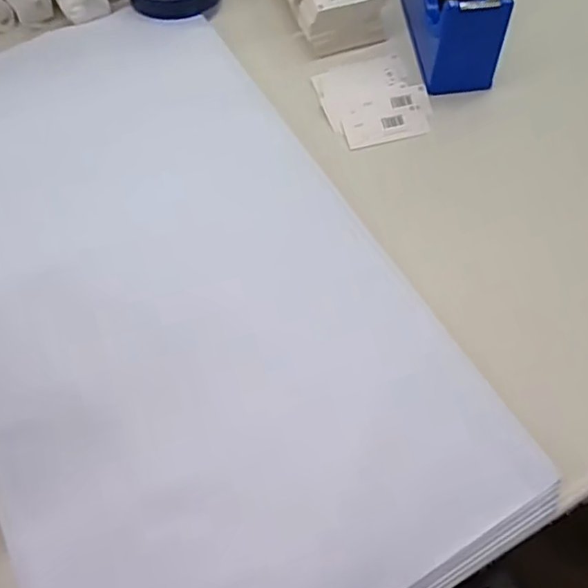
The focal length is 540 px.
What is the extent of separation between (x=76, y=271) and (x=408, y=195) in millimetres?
345

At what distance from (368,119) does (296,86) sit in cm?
9.9

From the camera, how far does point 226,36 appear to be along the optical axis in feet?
2.264

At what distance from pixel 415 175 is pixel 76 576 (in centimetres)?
48.8

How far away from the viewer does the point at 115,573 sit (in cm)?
41.1

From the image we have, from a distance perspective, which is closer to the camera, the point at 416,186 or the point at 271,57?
the point at 416,186

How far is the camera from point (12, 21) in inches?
28.43

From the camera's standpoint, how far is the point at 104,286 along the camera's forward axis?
506 millimetres

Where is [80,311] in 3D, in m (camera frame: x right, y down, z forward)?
(-0.188, 0.015, 0.490)

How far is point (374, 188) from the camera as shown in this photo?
0.581m

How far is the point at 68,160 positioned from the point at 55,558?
1.227 ft

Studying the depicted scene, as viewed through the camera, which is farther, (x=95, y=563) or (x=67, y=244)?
(x=67, y=244)

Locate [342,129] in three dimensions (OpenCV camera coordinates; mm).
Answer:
(53, -179, 596)

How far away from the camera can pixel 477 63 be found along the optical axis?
1.942ft

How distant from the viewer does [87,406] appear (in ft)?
1.506

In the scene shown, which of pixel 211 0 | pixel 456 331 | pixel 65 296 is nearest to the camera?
pixel 65 296

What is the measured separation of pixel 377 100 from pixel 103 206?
0.316 m

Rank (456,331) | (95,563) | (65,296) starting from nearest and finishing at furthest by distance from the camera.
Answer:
(95,563), (65,296), (456,331)

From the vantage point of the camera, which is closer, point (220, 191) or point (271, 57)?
point (220, 191)

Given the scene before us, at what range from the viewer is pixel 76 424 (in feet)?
1.478

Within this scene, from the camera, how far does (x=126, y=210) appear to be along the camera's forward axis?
548 mm

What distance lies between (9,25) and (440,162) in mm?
573

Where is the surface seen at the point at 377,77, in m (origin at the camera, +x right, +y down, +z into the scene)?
(0.097, -0.250, 0.631)
